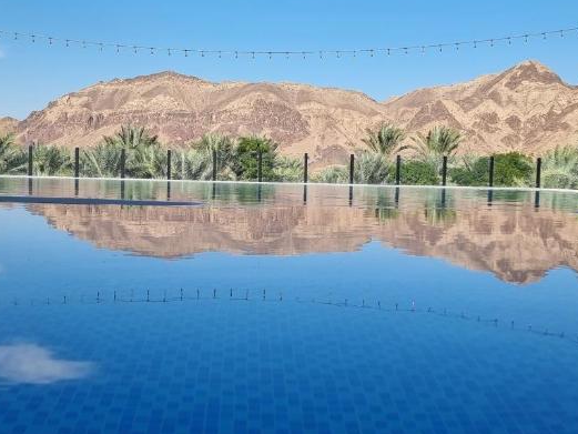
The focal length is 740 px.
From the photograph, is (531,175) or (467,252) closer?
(467,252)

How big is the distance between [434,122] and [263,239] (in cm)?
7138

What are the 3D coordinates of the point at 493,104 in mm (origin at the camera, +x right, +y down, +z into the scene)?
(21496, -11869, 80040)

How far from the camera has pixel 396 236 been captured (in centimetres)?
997

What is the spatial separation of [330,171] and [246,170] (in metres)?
3.73

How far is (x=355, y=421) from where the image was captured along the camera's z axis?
121 inches

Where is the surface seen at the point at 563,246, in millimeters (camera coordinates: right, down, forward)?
(3331, 366, 9291)

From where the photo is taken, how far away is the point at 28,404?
10.1ft

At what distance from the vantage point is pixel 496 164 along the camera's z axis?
32420mm

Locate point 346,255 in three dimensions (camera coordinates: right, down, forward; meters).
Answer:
(0.61, 0.41, 7.94)

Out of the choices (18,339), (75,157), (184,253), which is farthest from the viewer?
(75,157)

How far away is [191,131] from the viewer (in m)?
77.8

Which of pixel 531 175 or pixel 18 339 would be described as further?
pixel 531 175

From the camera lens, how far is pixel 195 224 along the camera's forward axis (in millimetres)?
10814

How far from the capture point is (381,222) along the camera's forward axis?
12.2 metres

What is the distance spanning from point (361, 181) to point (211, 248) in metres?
21.6

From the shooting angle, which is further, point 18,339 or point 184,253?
point 184,253

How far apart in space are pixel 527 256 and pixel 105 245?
4665 mm

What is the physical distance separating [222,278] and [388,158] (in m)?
24.3

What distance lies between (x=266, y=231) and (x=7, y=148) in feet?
75.7

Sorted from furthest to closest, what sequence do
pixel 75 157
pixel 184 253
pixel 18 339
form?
pixel 75 157 → pixel 184 253 → pixel 18 339

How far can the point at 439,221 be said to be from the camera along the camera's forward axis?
41.3 ft

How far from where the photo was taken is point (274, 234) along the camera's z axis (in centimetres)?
986
